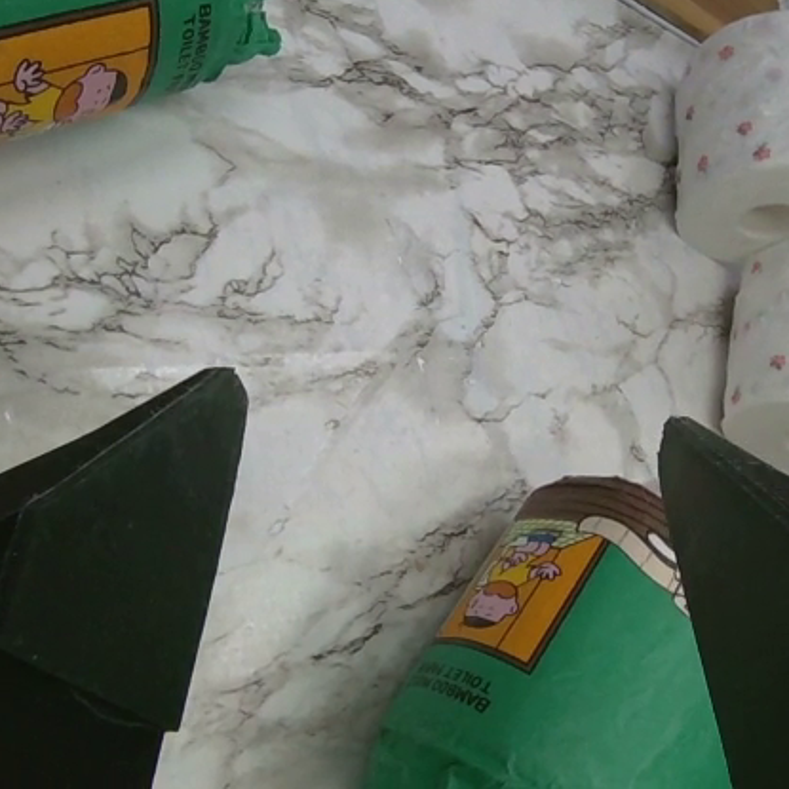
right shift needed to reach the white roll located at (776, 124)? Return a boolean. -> true
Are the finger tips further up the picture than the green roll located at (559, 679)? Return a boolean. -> True.
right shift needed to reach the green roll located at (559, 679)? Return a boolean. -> true
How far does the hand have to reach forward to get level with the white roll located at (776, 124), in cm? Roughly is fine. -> 27 centimetres along the approach axis.
